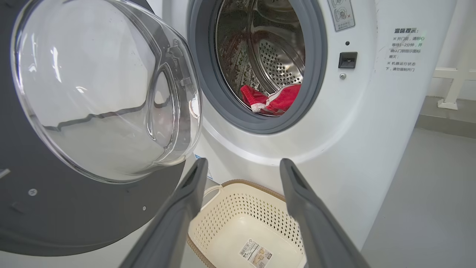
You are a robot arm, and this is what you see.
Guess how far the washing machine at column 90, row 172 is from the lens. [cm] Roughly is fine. 23 cm.
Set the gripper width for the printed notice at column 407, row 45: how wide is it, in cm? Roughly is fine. 3 cm.
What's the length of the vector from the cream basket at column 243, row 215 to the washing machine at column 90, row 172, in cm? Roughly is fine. 48 cm.
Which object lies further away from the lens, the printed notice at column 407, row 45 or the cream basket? The cream basket.
